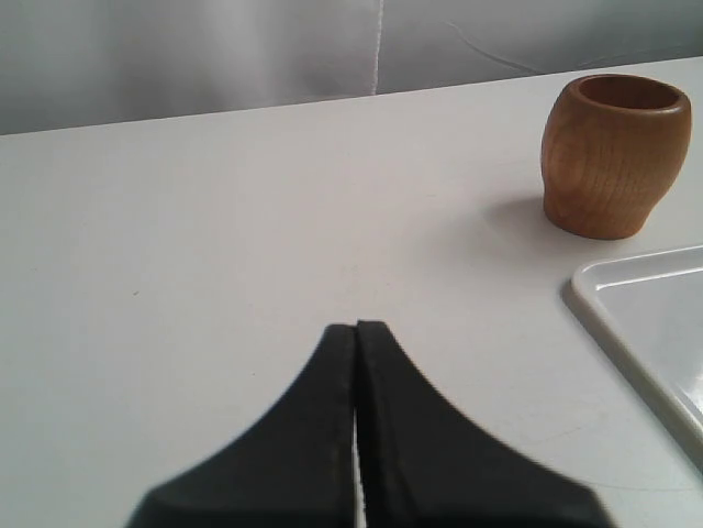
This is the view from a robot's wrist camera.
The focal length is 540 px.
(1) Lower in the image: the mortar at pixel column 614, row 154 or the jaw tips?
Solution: The jaw tips.
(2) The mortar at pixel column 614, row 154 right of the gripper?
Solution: yes
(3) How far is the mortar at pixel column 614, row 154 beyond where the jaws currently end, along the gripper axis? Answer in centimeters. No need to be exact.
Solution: Roughly 25 centimeters.
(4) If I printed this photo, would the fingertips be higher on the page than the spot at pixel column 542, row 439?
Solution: Yes.
